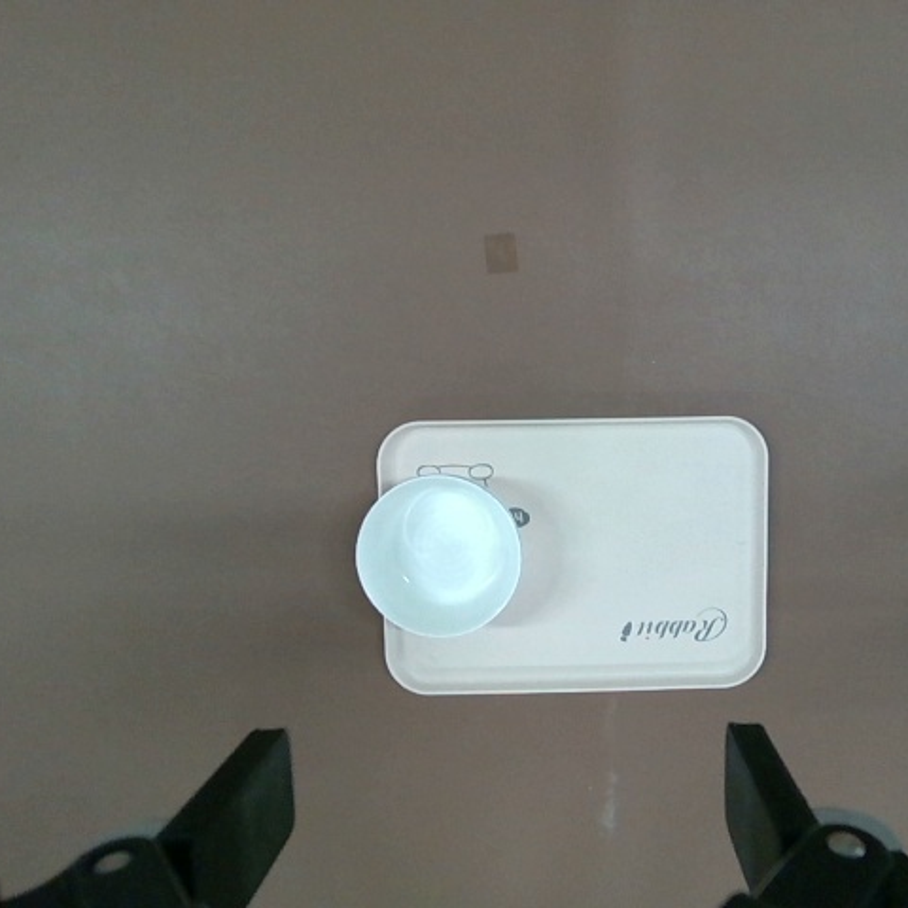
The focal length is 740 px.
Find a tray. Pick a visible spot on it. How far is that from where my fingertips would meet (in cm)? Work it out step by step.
Where the fingertips would meet: at (512, 739), depth ≈ 16.4 cm
Tray: at (638, 511), depth ≈ 58.3 cm
Ahead = object depth - fingertip depth = 58.3 - 16.4 = 41.9 cm
Right of the fingertips ≈ 7.4 cm
Down from the fingertips ≈ -2.3 cm
Total distance = √(ahead² + right² + down²) = √(41.9² + 7.4² + (-2.3)²) = 42.6 cm
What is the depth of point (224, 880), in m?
0.120
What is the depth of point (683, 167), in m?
0.559
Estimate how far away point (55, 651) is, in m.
0.588
